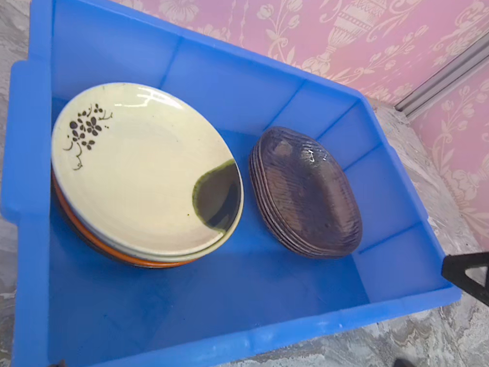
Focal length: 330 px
Facing the same way as the lens, would the cream plate at (146,172) be off to your left or right?
=> left
After flipping this image so left swaps with right, is the cream plate at (146,172) on the right or left?
=> right
What sign is the plastic bin at (137,326)'s horizontal offset from centre if rightward counts as positive, positive or negative?
=> negative
